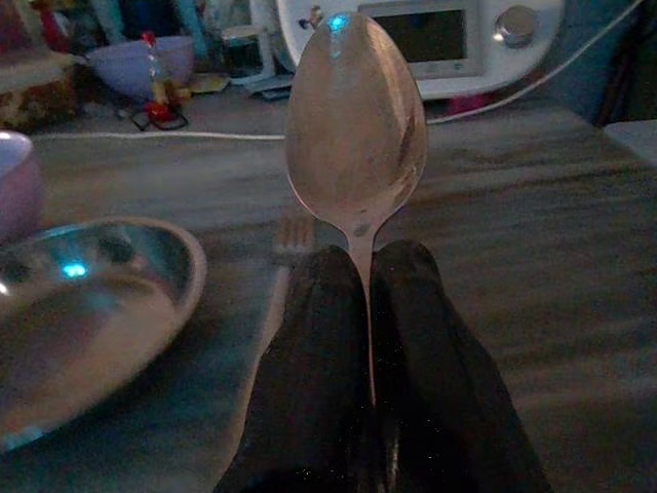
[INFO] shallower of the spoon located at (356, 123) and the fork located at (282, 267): spoon
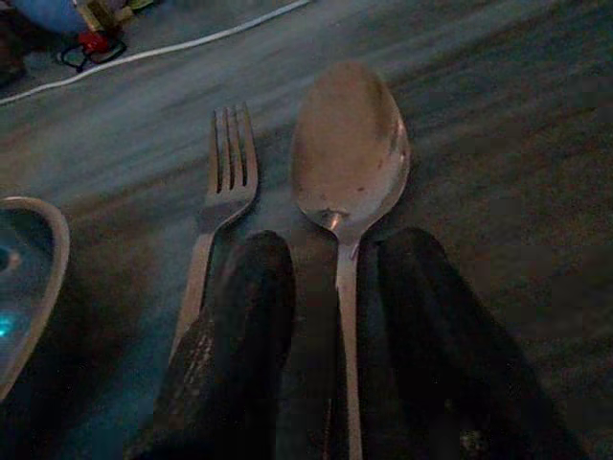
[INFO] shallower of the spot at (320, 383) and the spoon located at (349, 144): spot at (320, 383)
